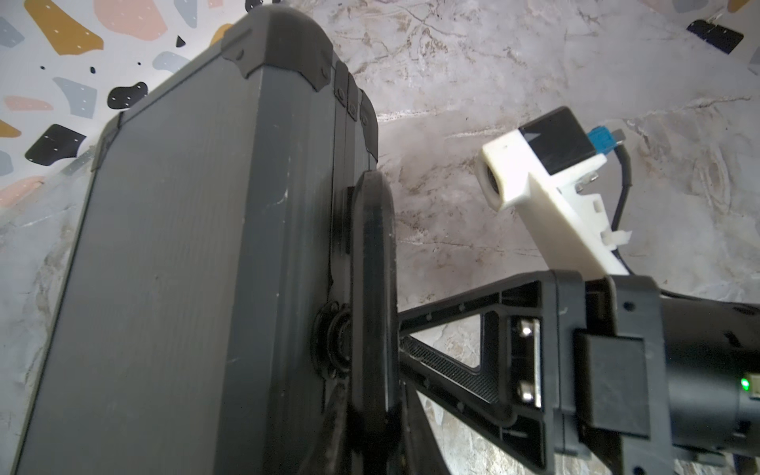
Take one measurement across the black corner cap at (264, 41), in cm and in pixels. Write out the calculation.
Real span ≈ 5.7 cm
Endpoints: (224, 34), (332, 54)
Apparent span = √((332 − 224)² + (54 − 34)²) = 110 px
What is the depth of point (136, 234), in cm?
14.4
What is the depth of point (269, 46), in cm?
11.8
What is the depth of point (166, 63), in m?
0.35
